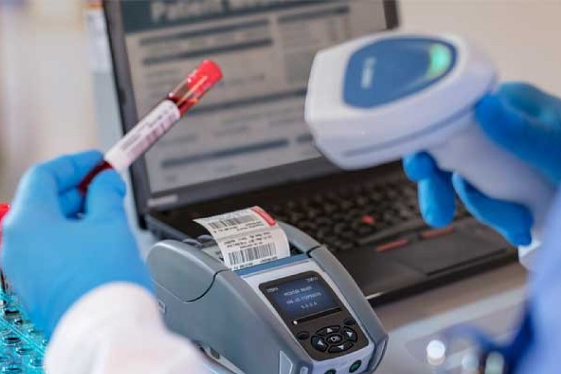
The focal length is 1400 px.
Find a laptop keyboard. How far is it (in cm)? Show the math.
Position in the image: (356, 213)
Edge pixels: (274, 216), (459, 205)
Apparent size = sqrt((459 - 274)^2 + (216 - 205)^2) = 185 px
Actual size ≈ 14.3 cm
Depth = focal length * actual size / apparent size = 1400 * 14.3 / 185 = 108.2 cm
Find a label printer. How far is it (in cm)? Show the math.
Position in the image: (273, 316)
Edge pixels: (150, 268), (382, 354)
Apparent size = sqrt((382 - 150)^2 + (354 - 268)^2) = 247 px
Actual size ≈ 15.2 cm
Depth = focal length * actual size / apparent size = 1400 * 15.2 / 247 = 86.2 cm
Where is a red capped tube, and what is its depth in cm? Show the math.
Position in the image: (157, 120)
Edge pixels: (80, 191), (218, 65)
Apparent size = sqrt((218 - 80)^2 + (191 - 65)^2) = 187 px
Actual size ≈ 10.9 cm
Depth = focal length * actual size / apparent size = 1400 * 10.9 / 187 = 81.6 cm
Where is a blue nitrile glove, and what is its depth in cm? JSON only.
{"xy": [517, 134], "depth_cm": 77.4}
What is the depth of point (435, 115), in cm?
71.8
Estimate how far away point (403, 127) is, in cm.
70.9
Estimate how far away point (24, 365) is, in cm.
82.3
